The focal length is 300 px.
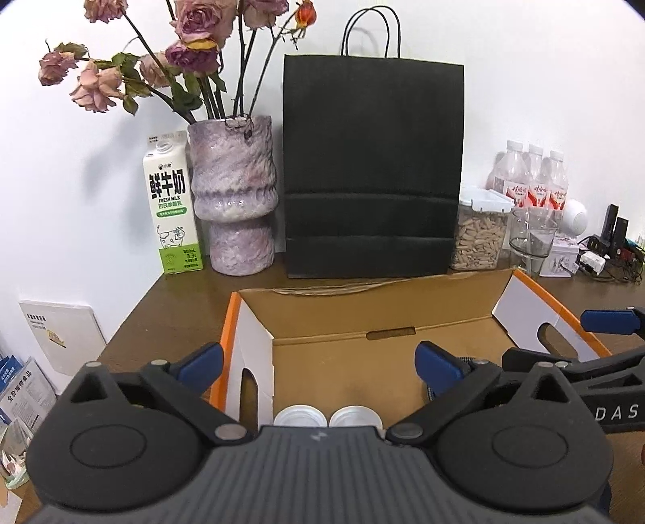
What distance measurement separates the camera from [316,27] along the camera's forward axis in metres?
0.384

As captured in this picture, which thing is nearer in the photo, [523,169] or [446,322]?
[446,322]

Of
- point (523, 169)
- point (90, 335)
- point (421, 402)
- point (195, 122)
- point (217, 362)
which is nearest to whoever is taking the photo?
point (217, 362)

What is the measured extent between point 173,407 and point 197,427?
12mm

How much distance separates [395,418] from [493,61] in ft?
1.975

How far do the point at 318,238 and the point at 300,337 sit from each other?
16.7 centimetres

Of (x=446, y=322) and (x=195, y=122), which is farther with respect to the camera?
(x=195, y=122)

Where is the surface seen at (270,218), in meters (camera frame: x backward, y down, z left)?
(-0.478, -0.084, 0.081)

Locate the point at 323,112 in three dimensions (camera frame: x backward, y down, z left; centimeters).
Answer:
(-36.4, -21.1, -0.4)

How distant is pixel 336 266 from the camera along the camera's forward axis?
1.499ft

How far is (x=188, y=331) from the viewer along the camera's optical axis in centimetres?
34.5

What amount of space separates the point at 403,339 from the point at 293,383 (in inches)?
5.29

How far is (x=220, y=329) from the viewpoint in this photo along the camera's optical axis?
1.156 feet

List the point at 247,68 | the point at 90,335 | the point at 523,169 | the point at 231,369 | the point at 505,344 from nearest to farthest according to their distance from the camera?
the point at 231,369 → the point at 505,344 → the point at 247,68 → the point at 523,169 → the point at 90,335

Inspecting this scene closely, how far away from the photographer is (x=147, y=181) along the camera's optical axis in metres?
0.403

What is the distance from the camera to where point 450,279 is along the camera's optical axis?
0.311 meters

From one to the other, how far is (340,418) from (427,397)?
0.297 ft

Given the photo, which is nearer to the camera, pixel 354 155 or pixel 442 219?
pixel 354 155

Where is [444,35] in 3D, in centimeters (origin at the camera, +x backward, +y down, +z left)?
(-37.8, -41.6, -22.1)

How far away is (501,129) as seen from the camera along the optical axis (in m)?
0.454

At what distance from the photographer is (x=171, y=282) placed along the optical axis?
1.497 ft

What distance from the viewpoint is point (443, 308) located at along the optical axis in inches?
13.00

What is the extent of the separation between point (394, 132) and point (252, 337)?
1.040 ft
